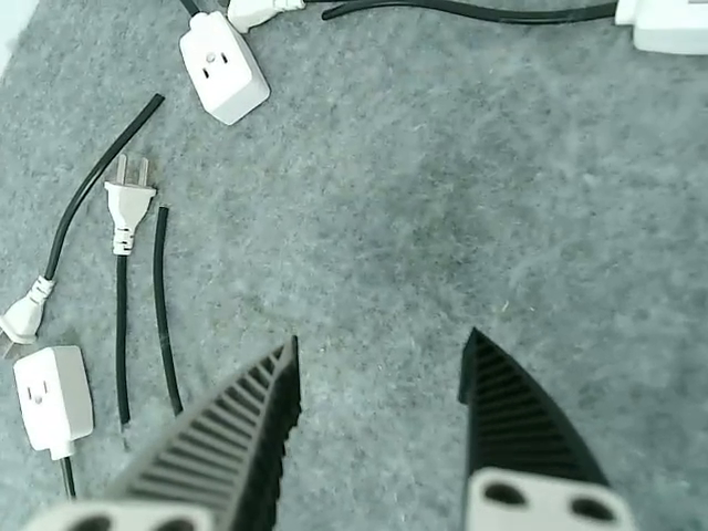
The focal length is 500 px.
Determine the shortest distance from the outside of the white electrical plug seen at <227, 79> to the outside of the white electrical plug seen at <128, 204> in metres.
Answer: 0.045
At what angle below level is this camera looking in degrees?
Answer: 66
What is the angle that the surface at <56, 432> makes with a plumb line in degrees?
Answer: 74
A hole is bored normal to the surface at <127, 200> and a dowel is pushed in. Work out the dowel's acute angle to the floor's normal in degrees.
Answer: 77
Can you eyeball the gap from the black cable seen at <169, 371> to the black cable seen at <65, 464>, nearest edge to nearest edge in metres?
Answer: 0.072
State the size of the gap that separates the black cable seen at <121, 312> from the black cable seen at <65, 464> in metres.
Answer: 0.035
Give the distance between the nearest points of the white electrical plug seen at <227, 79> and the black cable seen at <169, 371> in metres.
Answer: 0.055
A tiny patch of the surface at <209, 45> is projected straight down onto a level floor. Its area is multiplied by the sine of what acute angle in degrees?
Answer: 87
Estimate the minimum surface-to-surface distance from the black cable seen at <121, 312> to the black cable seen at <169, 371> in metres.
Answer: 0.020
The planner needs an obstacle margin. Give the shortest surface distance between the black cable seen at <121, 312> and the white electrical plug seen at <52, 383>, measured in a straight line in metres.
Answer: 0.018
